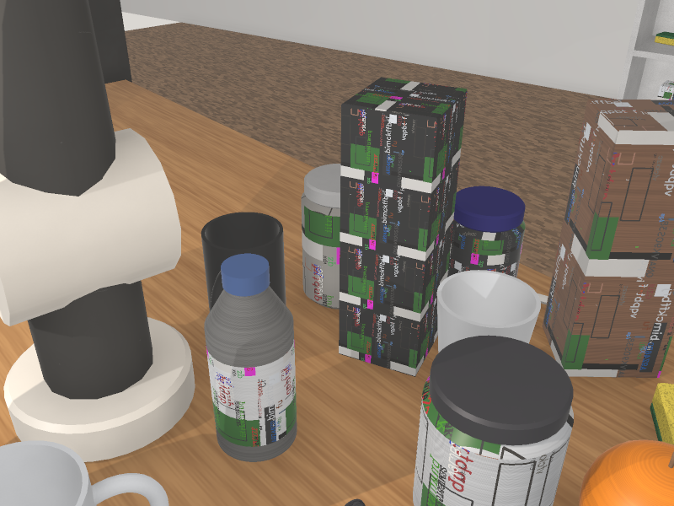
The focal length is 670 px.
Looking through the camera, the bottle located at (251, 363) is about 0.425 metres away.
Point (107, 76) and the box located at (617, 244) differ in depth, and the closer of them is the box located at (617, 244).
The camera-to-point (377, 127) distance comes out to 0.458 metres.
